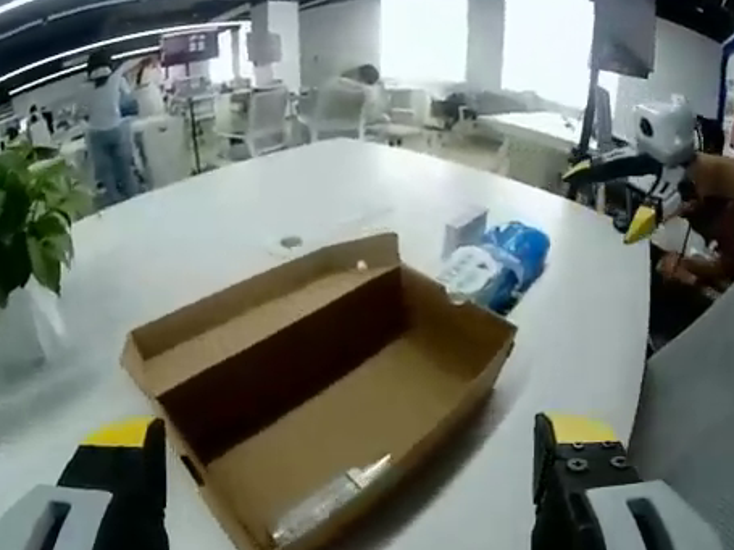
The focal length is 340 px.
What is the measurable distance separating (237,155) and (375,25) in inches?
158.34

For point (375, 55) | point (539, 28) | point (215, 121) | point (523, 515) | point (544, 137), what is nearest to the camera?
point (523, 515)

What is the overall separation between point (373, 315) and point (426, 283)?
69mm

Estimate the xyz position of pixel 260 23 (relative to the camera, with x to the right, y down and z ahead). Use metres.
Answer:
(-1.869, -4.634, 4.808)

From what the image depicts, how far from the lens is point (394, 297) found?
1.296 ft

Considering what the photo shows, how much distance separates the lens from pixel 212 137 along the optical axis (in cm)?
302.9

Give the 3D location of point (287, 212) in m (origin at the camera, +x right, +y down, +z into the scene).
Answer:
(-0.168, -0.135, 0.708)

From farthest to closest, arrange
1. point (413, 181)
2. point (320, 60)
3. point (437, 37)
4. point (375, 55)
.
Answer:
point (320, 60), point (375, 55), point (437, 37), point (413, 181)

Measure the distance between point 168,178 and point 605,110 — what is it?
320.2 cm

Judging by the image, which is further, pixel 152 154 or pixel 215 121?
pixel 215 121

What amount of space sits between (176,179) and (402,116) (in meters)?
2.46

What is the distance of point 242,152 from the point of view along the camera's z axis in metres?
2.56

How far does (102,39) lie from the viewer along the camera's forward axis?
11.277 ft

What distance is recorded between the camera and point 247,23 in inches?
197.63

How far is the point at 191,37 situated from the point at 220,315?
336.1 cm

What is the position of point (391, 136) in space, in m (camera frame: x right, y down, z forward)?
(0.254, -1.376, 3.209)

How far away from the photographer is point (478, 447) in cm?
28.9

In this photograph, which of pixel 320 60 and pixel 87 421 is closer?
pixel 87 421

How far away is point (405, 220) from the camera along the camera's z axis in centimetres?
68.4

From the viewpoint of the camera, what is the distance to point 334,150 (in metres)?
1.14

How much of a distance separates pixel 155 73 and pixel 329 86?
3.43 meters

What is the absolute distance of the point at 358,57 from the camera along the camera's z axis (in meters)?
5.08

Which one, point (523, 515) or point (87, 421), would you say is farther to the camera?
point (87, 421)
